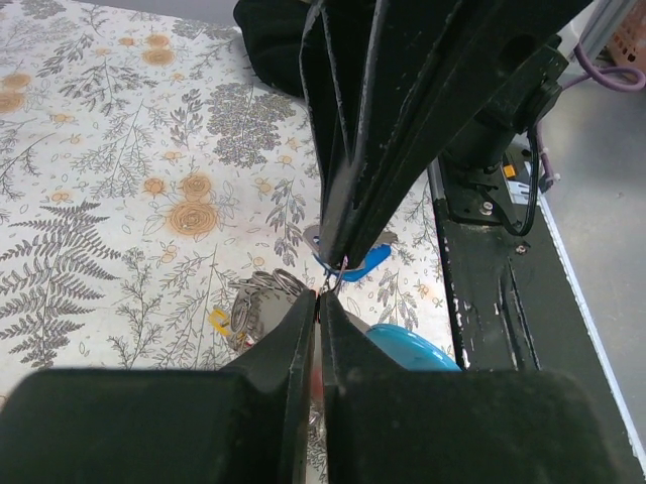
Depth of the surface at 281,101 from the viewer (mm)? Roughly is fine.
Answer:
approximately 482 millimeters
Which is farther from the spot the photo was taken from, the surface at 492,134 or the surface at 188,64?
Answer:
the surface at 188,64
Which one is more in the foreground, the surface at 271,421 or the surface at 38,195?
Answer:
the surface at 271,421
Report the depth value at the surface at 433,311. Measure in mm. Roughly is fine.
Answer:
approximately 336 millimeters
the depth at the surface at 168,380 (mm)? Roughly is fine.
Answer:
approximately 34 millimeters
